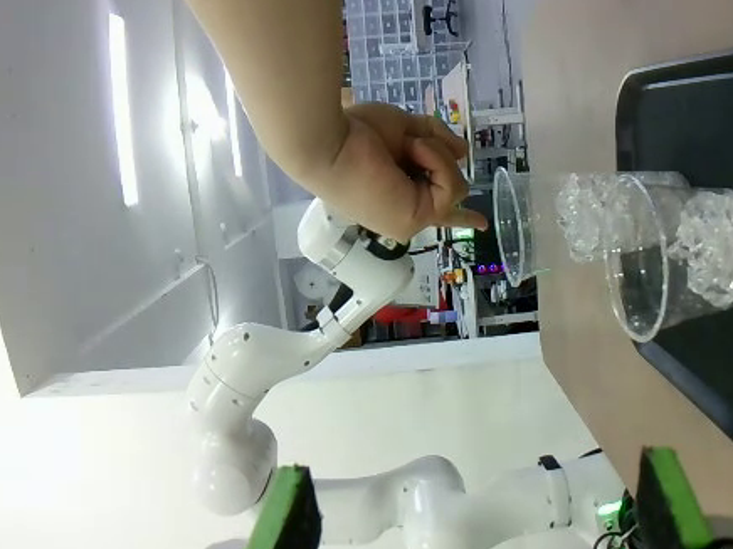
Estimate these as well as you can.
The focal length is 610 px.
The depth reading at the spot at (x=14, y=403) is 201 centimetres.
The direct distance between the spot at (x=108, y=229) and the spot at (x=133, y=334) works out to 59 centimetres.
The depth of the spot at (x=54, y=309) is 235 centimetres.
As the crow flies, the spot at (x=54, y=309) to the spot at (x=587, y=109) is 236 centimetres.
